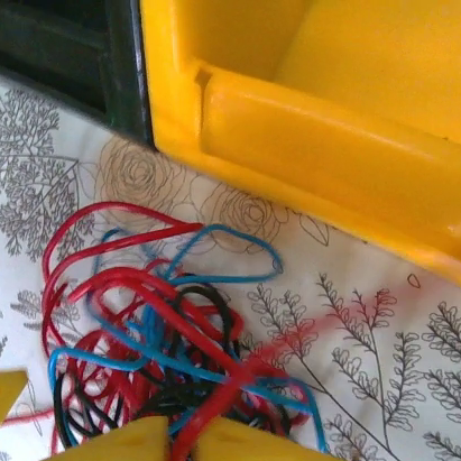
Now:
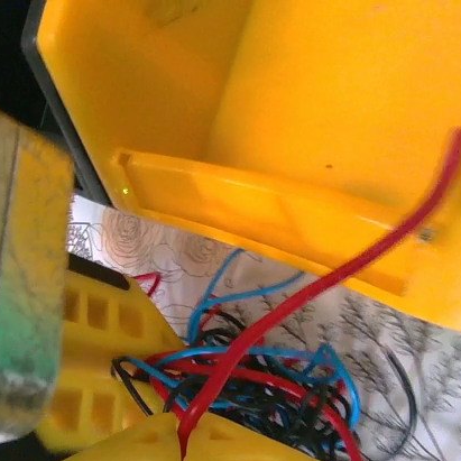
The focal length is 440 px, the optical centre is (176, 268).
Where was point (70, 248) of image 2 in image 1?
[45, 189]
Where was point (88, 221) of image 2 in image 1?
[76, 157]
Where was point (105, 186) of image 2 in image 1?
[154, 113]
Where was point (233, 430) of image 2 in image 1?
on the gripper
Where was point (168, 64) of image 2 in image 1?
out of view
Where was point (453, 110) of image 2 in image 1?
out of view
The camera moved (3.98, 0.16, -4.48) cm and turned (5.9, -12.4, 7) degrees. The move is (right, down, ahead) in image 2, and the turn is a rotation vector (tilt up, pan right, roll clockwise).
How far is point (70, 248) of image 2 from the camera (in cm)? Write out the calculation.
Match in image 1: (45, 189)
Lens distortion: small
With the camera's turn undone = (45, 189) rotated by (-5.9, 12.4, -7) degrees = (139, 247)
Disparity in x = 139 - 70 = 69 px
Pixels from centre = 139 - 176 = -37 px
Depth = (focal length * move right - pixels from centre * move ahead) / disparity = (440 * 3.98 - (-37) * (-4.48)) / 69 = (1751.2 - 165.76) / 69 = 1585.44 / 69 = 23.0 cm
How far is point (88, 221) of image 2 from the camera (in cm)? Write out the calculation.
Match in image 1: (76, 157)
Lens distortion: small
With the camera's turn undone = (76, 157) rotated by (-5.9, 12.4, -7) degrees = (164, 213)
Disparity in x = 164 - 88 = 76 px
Pixels from centre = 164 - 176 = -12 px
Depth = (focal length * move right - pixels from centre * move ahead) / disparity = (440 * 3.98 - (-12) * (-4.48)) / 76 = (1751.2 - 53.76) / 76 = 1697.44 / 76 = 22.3 cm
